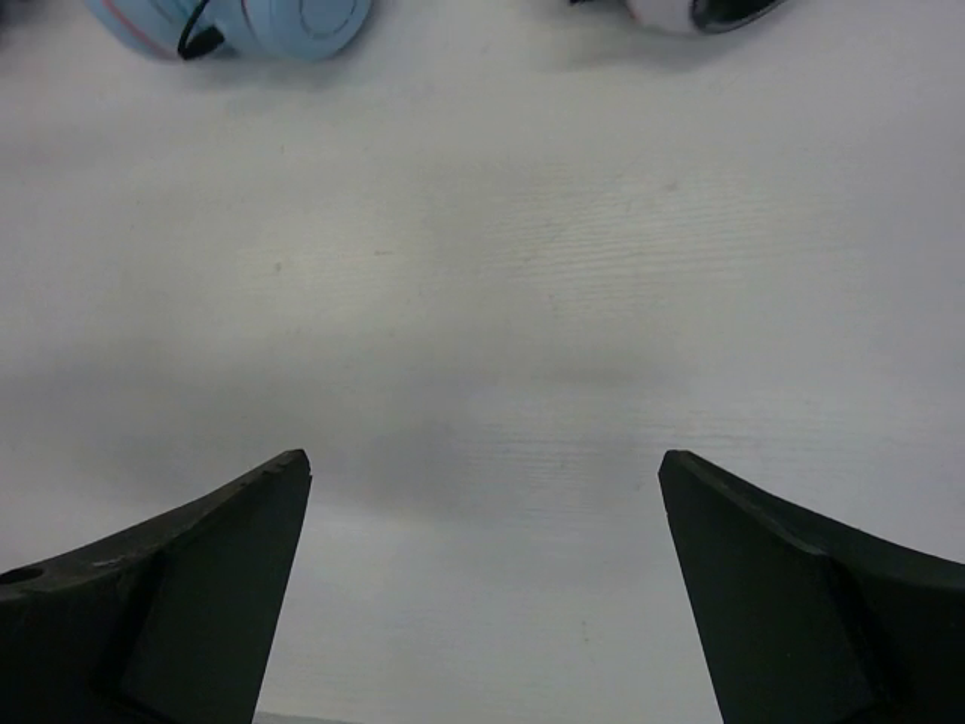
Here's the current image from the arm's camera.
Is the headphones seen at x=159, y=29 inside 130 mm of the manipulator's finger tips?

No

